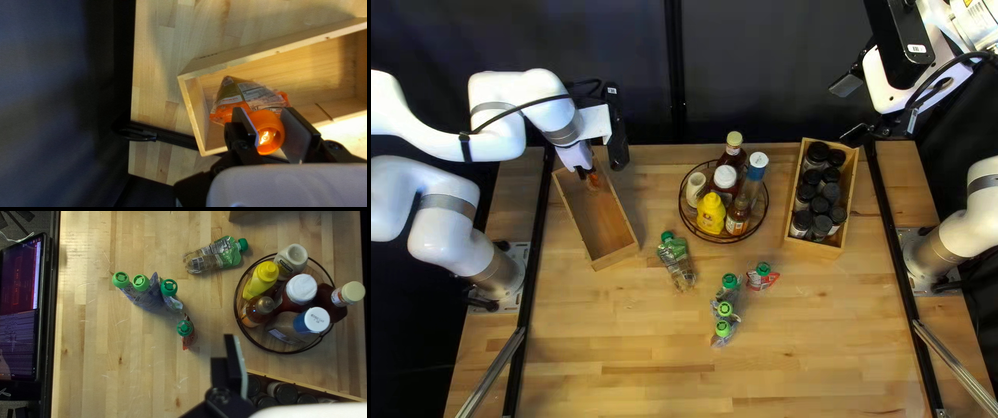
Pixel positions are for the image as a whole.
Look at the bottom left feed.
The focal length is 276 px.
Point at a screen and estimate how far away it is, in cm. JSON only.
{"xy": [18, 307], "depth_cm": 71.1}
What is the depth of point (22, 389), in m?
0.975
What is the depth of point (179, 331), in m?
0.545
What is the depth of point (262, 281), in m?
0.534
